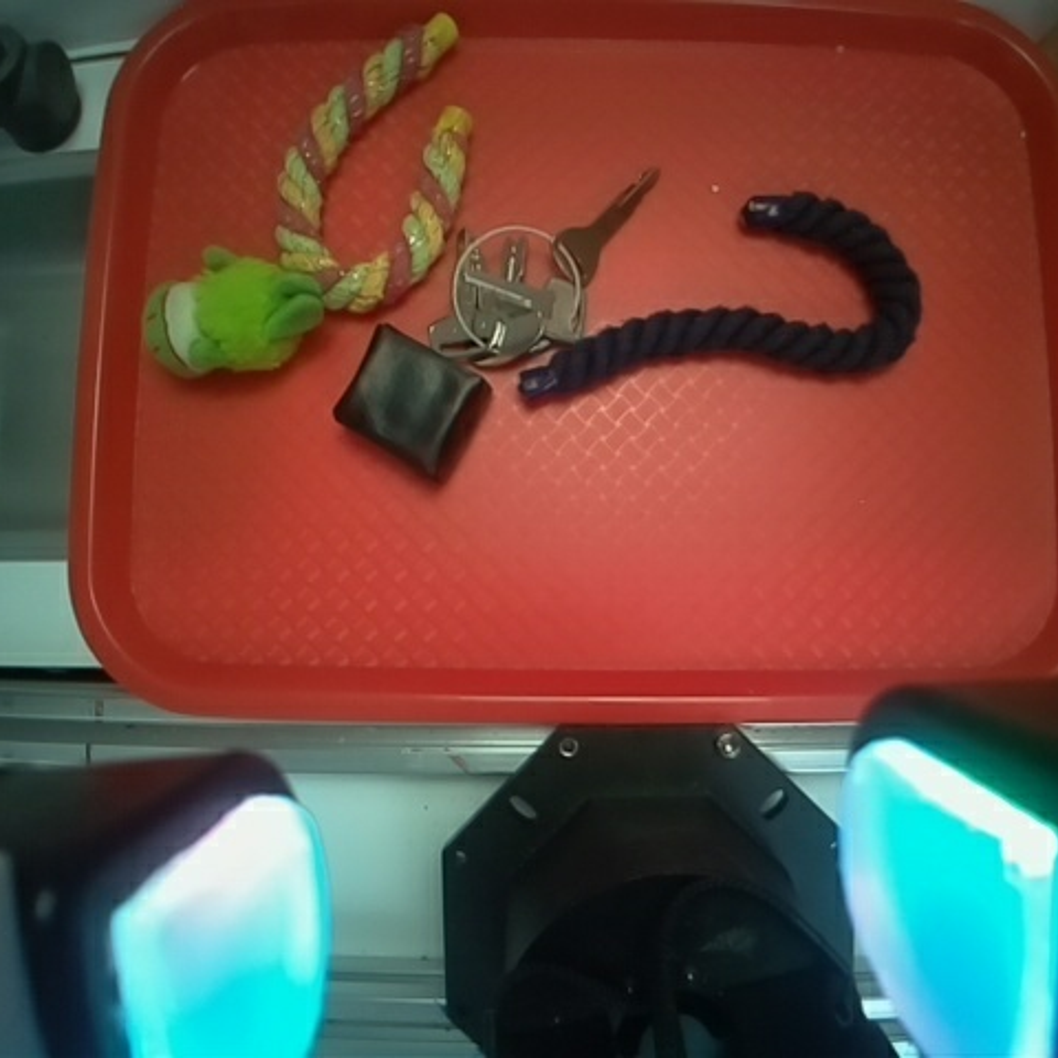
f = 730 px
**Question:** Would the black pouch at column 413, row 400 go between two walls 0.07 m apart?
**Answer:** Yes.

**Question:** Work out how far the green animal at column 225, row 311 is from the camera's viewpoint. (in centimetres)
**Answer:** Estimated at 26.3 cm.

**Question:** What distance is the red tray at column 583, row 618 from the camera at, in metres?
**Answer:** Depth: 0.284 m.

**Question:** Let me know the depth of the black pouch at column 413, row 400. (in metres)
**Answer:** Somewhere near 0.268 m.

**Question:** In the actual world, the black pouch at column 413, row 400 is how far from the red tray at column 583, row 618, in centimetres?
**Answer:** The distance is about 10.4 cm.

